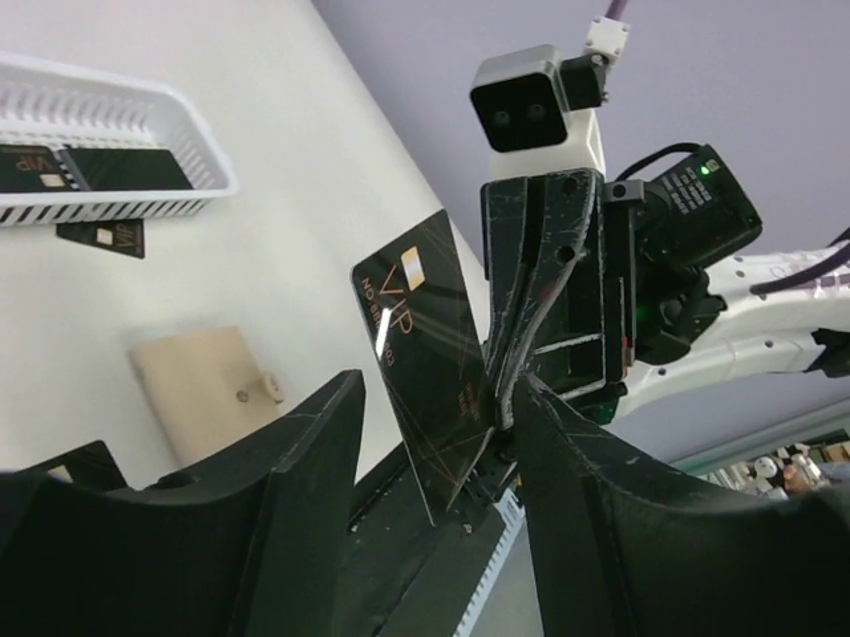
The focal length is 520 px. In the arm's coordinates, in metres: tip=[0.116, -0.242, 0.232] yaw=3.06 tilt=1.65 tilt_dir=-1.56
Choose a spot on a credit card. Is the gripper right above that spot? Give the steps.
Credit card: at (425, 358)
Where the gripper would land: (424, 392)
Error right in the image ≈ -0.005 m
Error up in the image ≈ 0.008 m
Image right, in the arm's axes = (cos(yaw), sin(yaw)) = (cos(3.06), sin(3.06)) = (-0.997, 0.082)
Image up, in the arm's axes = (-sin(yaw), cos(yaw)) = (-0.082, -0.997)
Move = error right * image right + error up * image up = -0.005 * (-0.997, 0.082) + 0.008 * (-0.082, -0.997) = (0.004, -0.008) m
Goal = tip + move = (0.116, -0.242) + (0.004, -0.008) = (0.120, -0.250) m
Length of the move = sqrt(0.004^2 + (-0.008)^2) = 0.009 m
Lined up (within 0.02 m)? 0.009 < 0.02, so yes
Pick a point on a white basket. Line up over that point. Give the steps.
White basket: at (132, 206)
Where the gripper would land: (424, 392)
Error right in the image ≈ -0.099 m
Error up in the image ≈ 0.203 m
Image right, in the arm's axes = (cos(yaw), sin(yaw)) = (cos(3.06), sin(3.06)) = (-0.997, 0.082)
Image up, in the arm's axes = (-sin(yaw), cos(yaw)) = (-0.082, -0.997)
Move = error right * image right + error up * image up = -0.099 * (-0.997, 0.082) + 0.203 * (-0.082, -0.997) = (0.082, -0.211) m
Goal = tip + move = (0.116, -0.242) + (0.082, -0.211) = (0.198, -0.453) m
Length of the move = sqrt(0.082^2 + (-0.211)^2) = 0.226 m
Lined up before moving (within 0.02 m)? 0.226 >= 0.02, so no
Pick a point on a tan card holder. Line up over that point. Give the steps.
Tan card holder: at (201, 386)
Where the gripper would land: (424, 392)
Error right in the image ≈ -0.006 m
Error up in the image ≈ 0.111 m
Image right, in the arm's axes = (cos(yaw), sin(yaw)) = (cos(3.06), sin(3.06)) = (-0.997, 0.082)
Image up, in the arm's axes = (-sin(yaw), cos(yaw)) = (-0.082, -0.997)
Move = error right * image right + error up * image up = -0.006 * (-0.997, 0.082) + 0.111 * (-0.082, -0.997) = (-0.003, -0.111) m
Goal = tip + move = (0.116, -0.242) + (-0.003, -0.111) = (0.113, -0.353) m
Length of the move = sqrt((-0.003)^2 + (-0.111)^2) = 0.111 m
Lined up before moving (within 0.02 m)? 0.111 >= 0.02, so no
